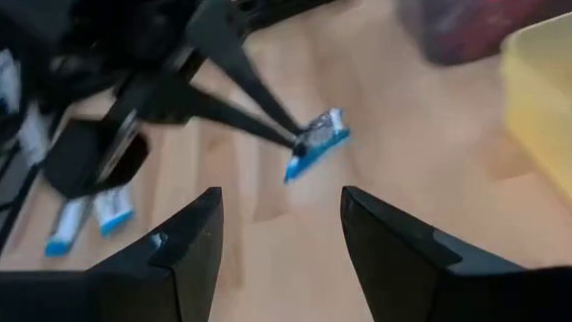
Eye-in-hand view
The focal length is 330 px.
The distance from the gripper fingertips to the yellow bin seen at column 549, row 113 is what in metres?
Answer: 0.169 metres
